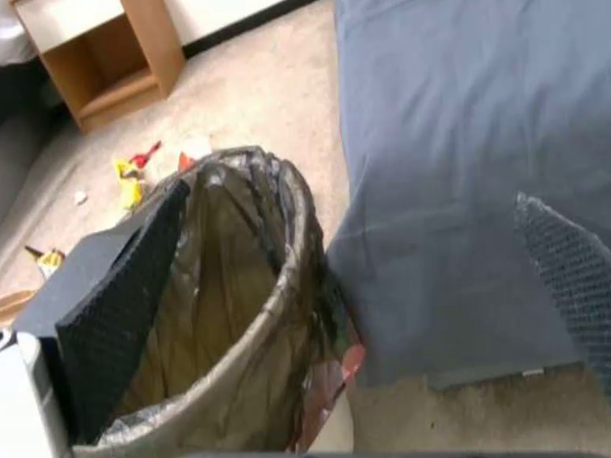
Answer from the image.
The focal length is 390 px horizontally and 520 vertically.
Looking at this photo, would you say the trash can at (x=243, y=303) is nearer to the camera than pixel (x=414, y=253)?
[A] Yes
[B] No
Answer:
B
